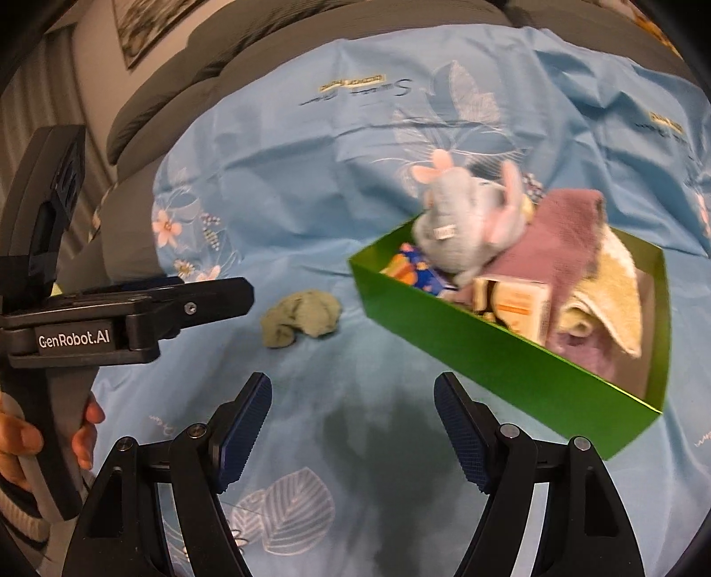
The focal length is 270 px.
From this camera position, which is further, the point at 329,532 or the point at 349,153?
the point at 349,153

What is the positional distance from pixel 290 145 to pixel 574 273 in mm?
396

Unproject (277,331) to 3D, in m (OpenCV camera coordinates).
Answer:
(-0.079, 0.029, 0.281)

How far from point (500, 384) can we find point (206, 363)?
32.1 cm

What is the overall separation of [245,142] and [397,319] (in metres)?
0.397

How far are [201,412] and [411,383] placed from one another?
21.8cm

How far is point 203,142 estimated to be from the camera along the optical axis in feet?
1.383

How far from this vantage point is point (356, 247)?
0.416m

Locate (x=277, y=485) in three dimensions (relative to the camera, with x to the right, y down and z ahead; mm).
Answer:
(-57, 139, 170)

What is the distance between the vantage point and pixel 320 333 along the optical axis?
26.1 centimetres

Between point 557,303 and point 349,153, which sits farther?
point 349,153

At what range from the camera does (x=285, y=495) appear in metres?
0.162

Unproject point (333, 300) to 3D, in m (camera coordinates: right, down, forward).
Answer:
(-0.021, -0.003, 0.291)

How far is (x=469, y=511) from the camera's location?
0.403 ft

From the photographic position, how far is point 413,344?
241mm

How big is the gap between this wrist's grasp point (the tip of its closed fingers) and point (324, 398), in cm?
10.9

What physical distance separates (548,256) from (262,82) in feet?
1.679

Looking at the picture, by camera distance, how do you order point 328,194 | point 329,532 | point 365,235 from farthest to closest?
point 365,235 → point 328,194 → point 329,532

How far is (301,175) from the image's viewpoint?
381 millimetres

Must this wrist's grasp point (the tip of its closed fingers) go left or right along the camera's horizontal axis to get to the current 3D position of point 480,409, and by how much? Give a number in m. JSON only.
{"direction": "right", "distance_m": 0.043}

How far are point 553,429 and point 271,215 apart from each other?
0.479 m

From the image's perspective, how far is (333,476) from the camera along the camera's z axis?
16.8cm

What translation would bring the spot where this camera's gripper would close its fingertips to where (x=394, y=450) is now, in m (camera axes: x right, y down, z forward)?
(0.028, 0.068, 0.044)

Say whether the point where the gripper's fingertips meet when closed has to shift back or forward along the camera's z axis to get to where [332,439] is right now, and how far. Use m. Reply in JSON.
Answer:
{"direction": "forward", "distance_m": 0.063}

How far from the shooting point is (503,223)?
150mm

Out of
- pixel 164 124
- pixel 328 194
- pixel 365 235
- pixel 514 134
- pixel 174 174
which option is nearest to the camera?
pixel 514 134

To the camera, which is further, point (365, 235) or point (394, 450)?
point (365, 235)
